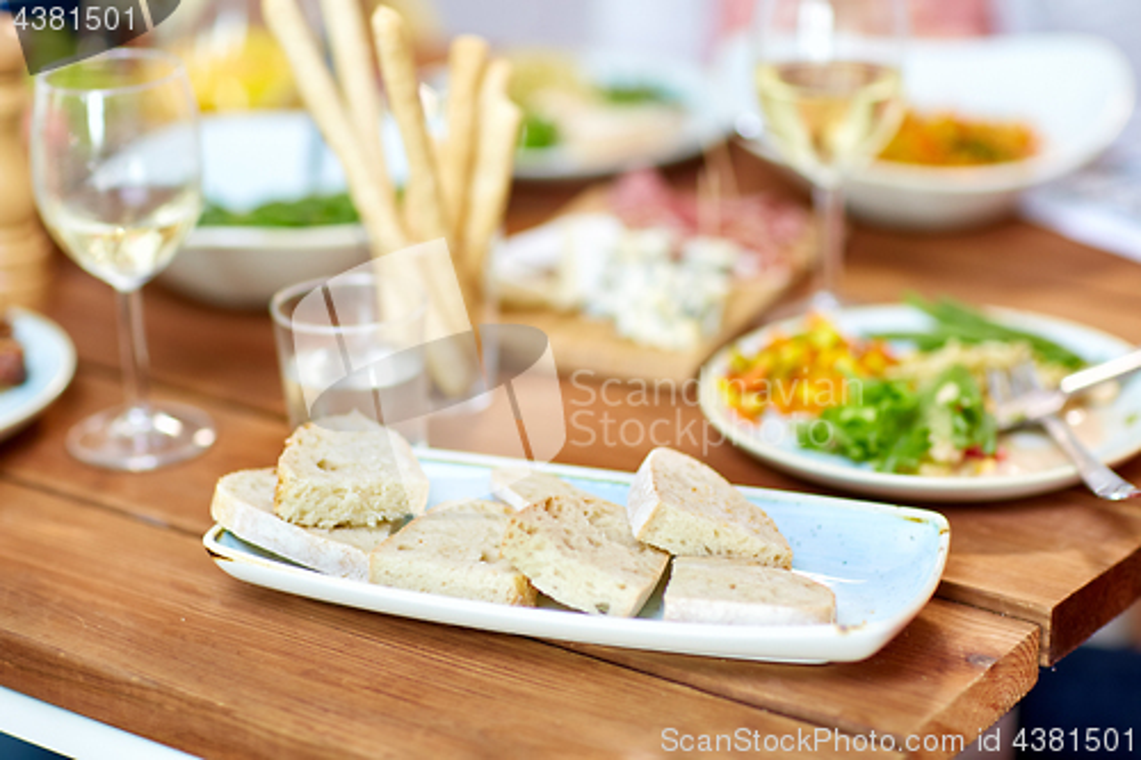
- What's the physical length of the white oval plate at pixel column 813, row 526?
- 317 mm.
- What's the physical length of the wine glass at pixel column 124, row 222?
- 212 mm.
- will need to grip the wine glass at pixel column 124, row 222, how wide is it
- 74 mm.
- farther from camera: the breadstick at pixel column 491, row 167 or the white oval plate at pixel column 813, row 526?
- The breadstick.
